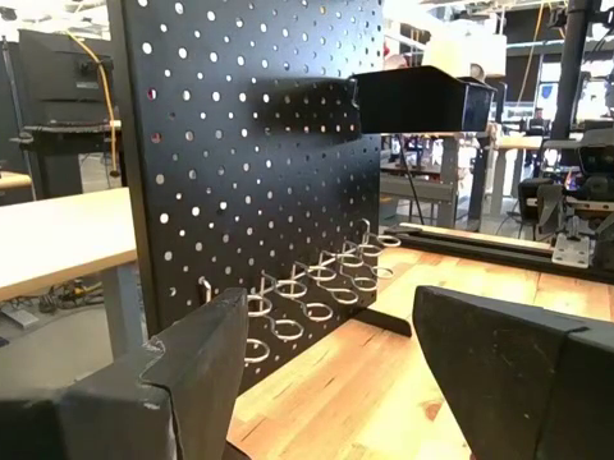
Q: Work out how far the point at (x=202, y=92) is from the camera's viewpoint. I need it in millimeters. Leave out the unit.
A: 281
Q: Work out how far the point at (x=314, y=353) is from the camera's viewpoint. I need it in millimeters. Leave out the unit.
A: 457
Q: Work out how far the point at (x=445, y=193) is from the camera's viewpoint. I need it in millimeters. Leave out the unit.
A: 2213
Q: Work out how far the point at (x=296, y=157) is from the camera's viewpoint. I need it in millimeters. Leave out the unit.
A: 368
Q: Work out how far the point at (x=58, y=33) is from the camera's viewpoint. I need it in millimeters. Leave out the unit.
A: 2371
Q: Work out how far the point at (x=302, y=109) is from the camera's viewpoint. I need it in millimeters. Leave out the unit.
A: 365
Q: Does the point at (x=251, y=143) sit beyond the 400 mm mark from the camera?
A: Nope.
Q: how far between the point at (x=314, y=353) and the point at (x=251, y=143)
I need it in millimeters. Leave out the unit.
A: 249
